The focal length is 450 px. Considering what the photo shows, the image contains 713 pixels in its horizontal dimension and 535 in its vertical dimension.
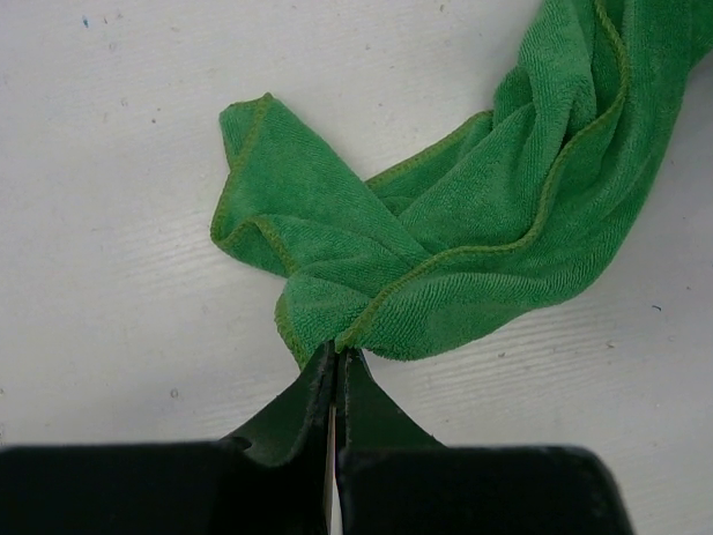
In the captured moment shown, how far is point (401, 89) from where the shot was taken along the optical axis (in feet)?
0.770

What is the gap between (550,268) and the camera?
21.1cm

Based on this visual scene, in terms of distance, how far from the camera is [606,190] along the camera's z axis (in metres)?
0.206

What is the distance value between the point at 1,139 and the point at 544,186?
10.93 inches

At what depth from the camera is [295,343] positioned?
0.560 feet

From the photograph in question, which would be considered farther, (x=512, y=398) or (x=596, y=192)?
(x=512, y=398)

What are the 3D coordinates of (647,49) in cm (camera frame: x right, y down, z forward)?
(13.6, -10.2, 20.6)

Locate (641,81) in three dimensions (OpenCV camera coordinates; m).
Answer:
(0.133, -0.087, 0.206)

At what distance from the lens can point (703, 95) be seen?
9.06 inches

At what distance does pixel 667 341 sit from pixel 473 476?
25.2 cm

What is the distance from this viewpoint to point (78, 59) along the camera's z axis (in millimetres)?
240

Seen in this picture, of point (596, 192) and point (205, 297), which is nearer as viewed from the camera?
point (596, 192)

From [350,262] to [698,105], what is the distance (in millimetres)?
201

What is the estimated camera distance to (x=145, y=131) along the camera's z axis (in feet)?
0.784

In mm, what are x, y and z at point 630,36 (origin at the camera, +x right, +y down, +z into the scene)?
(127, -107, 205)

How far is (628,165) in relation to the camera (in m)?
0.204

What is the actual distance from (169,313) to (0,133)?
5.16 inches

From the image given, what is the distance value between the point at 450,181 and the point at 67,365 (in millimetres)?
219

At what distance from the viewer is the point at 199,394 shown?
23.6 centimetres

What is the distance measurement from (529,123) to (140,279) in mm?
211

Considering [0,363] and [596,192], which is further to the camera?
[0,363]
